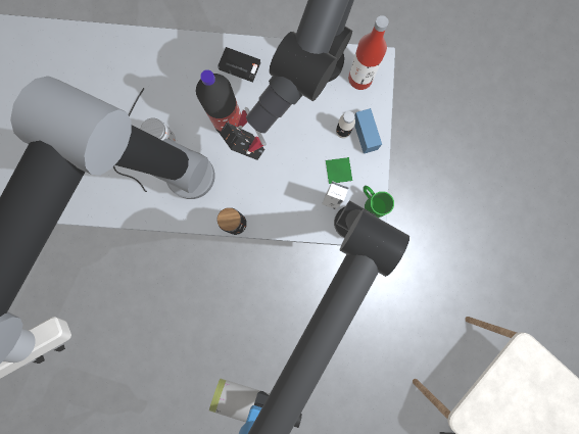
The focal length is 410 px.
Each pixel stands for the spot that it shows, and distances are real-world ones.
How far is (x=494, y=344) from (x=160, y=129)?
173.0 centimetres

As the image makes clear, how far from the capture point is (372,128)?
1159 mm

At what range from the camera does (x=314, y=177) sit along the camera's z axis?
3.973 feet

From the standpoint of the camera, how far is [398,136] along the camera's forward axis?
1980 mm

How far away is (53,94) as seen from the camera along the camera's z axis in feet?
1.86

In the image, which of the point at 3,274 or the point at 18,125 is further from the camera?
the point at 3,274

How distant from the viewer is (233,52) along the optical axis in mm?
1225

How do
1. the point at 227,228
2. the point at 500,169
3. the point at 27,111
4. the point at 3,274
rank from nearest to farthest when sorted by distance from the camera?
the point at 27,111
the point at 3,274
the point at 227,228
the point at 500,169

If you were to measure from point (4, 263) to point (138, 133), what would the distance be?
29.5 centimetres

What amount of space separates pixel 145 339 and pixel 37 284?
1.847 ft

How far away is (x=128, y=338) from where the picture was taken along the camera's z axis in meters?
1.89

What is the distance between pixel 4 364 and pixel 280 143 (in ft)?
2.73

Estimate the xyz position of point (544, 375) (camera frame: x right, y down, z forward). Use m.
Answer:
(0.906, 0.561, 1.418)

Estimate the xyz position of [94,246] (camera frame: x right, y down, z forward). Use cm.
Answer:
(-91.0, 13.8, 193.4)

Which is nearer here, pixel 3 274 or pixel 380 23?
pixel 3 274

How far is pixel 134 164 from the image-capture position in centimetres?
76.8

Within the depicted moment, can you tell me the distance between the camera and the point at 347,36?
1065 millimetres
